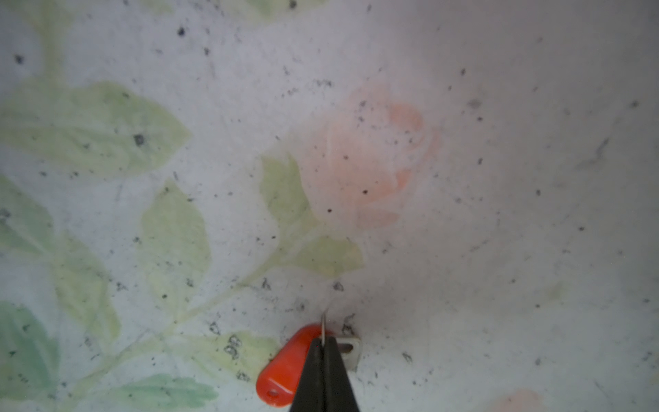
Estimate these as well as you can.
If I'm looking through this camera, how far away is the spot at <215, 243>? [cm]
8.7 centimeters
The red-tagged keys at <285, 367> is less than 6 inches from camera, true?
yes
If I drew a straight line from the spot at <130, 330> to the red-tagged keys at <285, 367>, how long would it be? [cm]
6.7 centimeters
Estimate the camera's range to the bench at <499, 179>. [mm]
86 millimeters
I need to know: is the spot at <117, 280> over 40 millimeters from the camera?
yes
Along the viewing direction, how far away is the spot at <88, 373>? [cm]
10.2 centimeters
